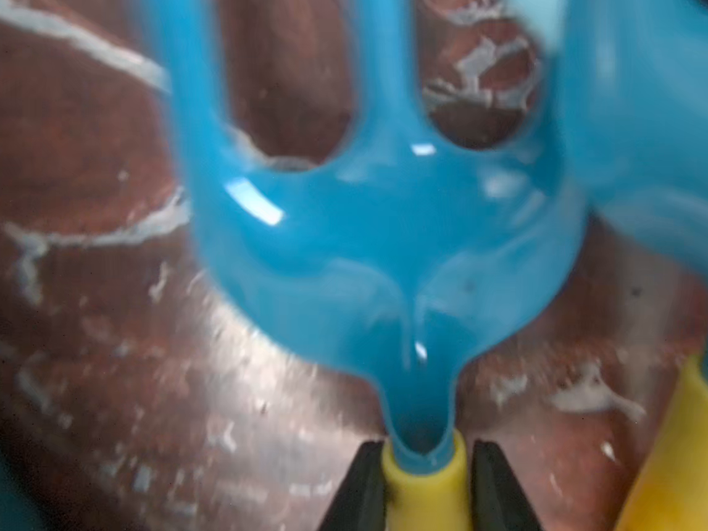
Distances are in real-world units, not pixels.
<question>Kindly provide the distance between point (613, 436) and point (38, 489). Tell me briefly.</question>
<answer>They're about 6 inches apart.</answer>
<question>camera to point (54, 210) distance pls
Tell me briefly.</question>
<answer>Point (54, 210) sits about 4 inches away.</answer>
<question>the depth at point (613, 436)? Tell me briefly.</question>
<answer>I'd estimate 4 inches.</answer>
